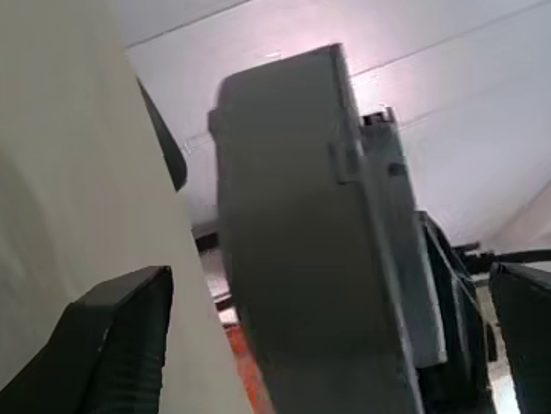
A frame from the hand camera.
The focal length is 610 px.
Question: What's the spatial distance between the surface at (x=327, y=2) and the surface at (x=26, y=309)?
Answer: About 32.9 inches, straight-line.

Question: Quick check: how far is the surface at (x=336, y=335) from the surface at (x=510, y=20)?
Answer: approx 48.5 inches

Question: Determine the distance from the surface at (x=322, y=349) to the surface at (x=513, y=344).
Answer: Somewhere around 1.2 inches.

